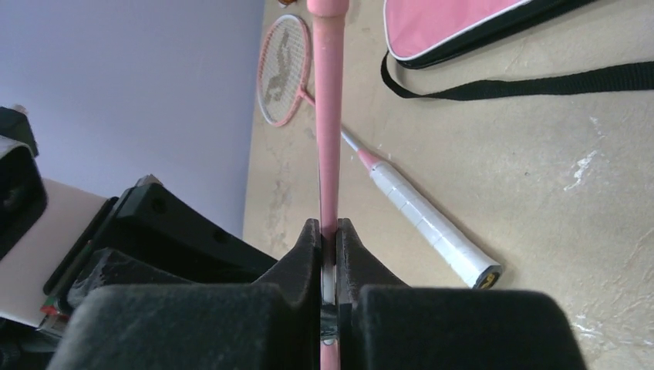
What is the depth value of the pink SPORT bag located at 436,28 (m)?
Looks like 0.292 m.
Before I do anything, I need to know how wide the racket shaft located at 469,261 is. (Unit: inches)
Maybe 1.0 in.
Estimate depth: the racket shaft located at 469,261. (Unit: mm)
Around 254 mm.
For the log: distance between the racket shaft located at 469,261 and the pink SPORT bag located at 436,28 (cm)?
Straight line: 20.0 cm.
